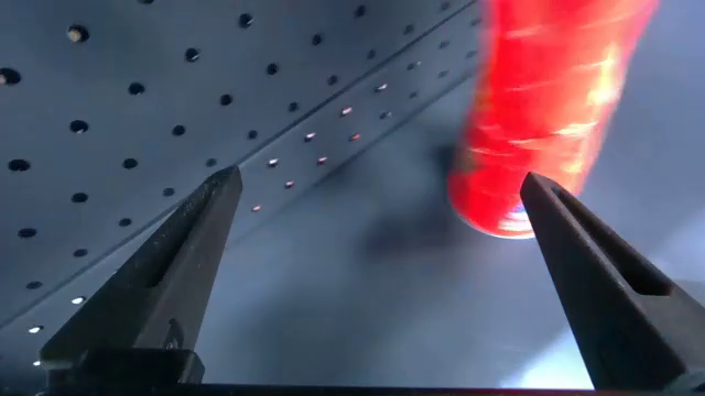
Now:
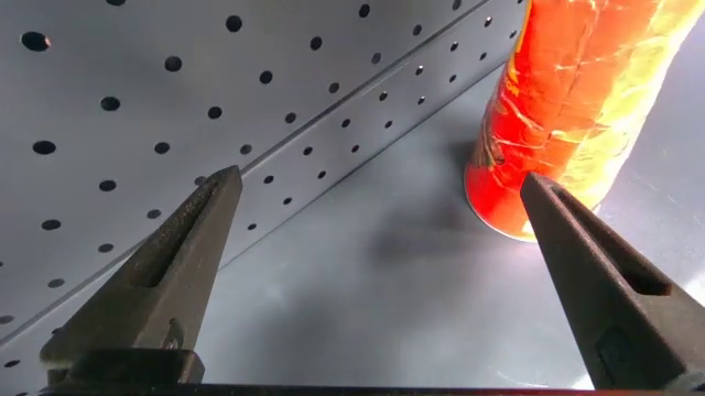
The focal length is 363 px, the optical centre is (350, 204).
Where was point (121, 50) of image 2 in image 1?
[148, 41]
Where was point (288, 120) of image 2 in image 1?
[290, 109]
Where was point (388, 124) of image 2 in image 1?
[382, 116]
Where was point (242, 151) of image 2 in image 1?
[249, 136]
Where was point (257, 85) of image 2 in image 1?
[263, 76]
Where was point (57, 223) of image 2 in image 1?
[83, 197]
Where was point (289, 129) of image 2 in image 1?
[291, 117]
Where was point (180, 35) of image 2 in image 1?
[198, 29]
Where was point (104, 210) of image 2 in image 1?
[124, 187]
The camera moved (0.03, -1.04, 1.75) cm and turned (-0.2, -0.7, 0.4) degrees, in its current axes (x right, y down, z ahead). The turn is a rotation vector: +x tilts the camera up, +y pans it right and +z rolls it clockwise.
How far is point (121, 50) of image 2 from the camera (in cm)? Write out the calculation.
Same point in image 1: (148, 41)
Lens distortion: small
Without the rotation = (148, 41) rotated by (0.2, 0.7, -0.4) degrees = (152, 42)
Parallax in x = 152 - 121 = 31 px
Pixels from centre = 152 - 350 = -198 px
Depth = (focal length * move right - pixels from centre * move ahead) / parallax = (363 * 0.03 - (-198) * 1.75) / 31 = (10.89 - (-346.5)) / 31 = 357.39 / 31 = 11.5 cm
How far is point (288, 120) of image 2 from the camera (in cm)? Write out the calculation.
Same point in image 1: (290, 109)
Lens distortion: small
Without the rotation = (290, 109) rotated by (0.2, 0.7, -0.4) degrees = (294, 108)
Parallax in y = 108 - 120 = -12 px
Pixels from centre = 108 - 204 = -96 px
Depth = (focal length * move down - pixels from centre * move ahead) / parallax = (363 * (-1.04) - (-96) * 1.75) / (-12) = (-377.52 - (-168)) / (-12) = -209.52 / (-12) = 17.5 cm
